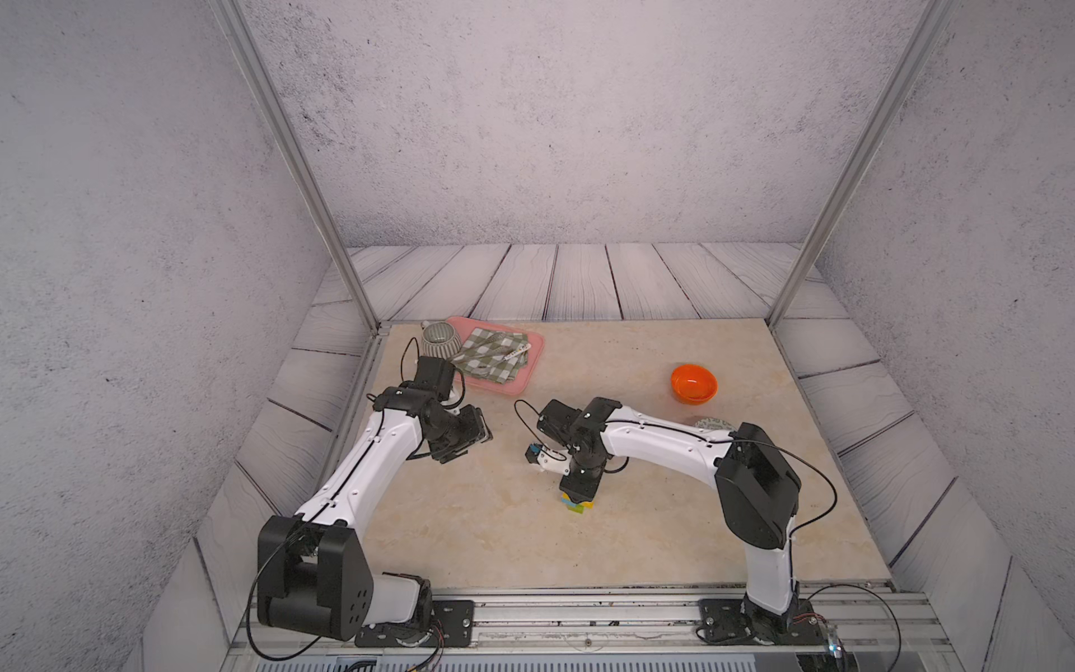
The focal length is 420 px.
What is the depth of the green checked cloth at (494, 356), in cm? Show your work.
Actual span ≈ 18.0 cm
Opposite edges: (460, 352), (527, 359)
Apparent span = √((527 - 460)² + (359 - 352)²) = 67 px
Distance = focal length × actual span / apparent span = 420 × 18.0 / 67 = 112.8 cm
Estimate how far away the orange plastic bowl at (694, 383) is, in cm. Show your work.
Actual span ≈ 10.7 cm
Opposite edges: (678, 367), (710, 399)
Apparent span = √((710 - 678)² + (399 - 367)²) = 45 px
Distance = focal length × actual span / apparent span = 420 × 10.7 / 45 = 99.9 cm
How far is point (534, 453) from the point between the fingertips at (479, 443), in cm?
12.1
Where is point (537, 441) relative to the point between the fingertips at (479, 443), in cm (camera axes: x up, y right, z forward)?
1.4, 11.6, -4.8
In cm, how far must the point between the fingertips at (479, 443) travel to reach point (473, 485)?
14.1
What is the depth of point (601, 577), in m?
0.802
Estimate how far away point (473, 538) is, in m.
0.848
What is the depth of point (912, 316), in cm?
79.6
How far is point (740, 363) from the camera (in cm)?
114.5
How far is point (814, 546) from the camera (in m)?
0.835
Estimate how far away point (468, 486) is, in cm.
92.4
